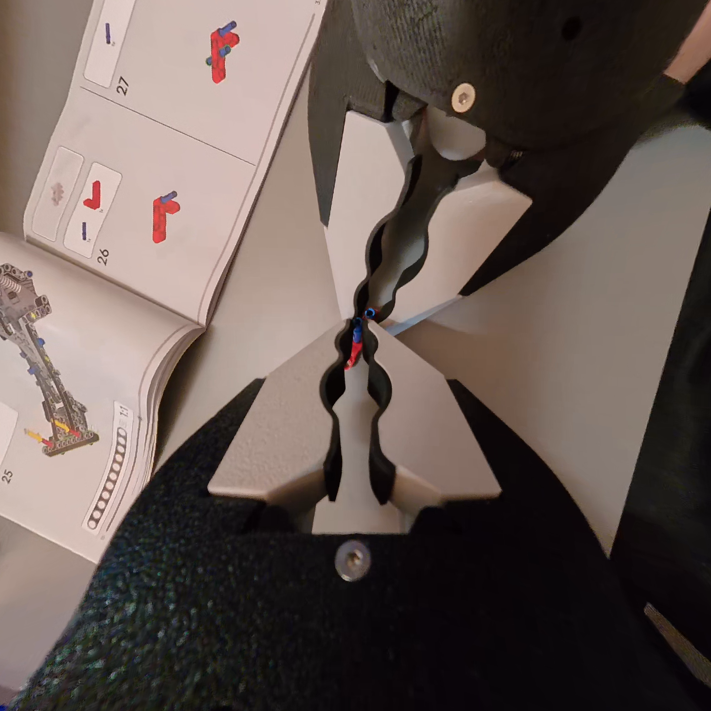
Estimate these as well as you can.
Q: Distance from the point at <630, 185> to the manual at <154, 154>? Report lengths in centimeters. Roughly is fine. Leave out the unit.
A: 26
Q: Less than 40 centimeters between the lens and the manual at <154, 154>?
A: Yes.
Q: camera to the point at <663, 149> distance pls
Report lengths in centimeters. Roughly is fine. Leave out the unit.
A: 15
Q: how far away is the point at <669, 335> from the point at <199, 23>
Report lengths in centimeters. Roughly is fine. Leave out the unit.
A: 31
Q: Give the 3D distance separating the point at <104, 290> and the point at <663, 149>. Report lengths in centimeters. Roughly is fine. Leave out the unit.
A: 31
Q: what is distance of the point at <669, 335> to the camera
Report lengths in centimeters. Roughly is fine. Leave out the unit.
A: 16
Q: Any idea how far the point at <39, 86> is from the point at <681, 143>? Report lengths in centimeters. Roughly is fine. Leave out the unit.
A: 36
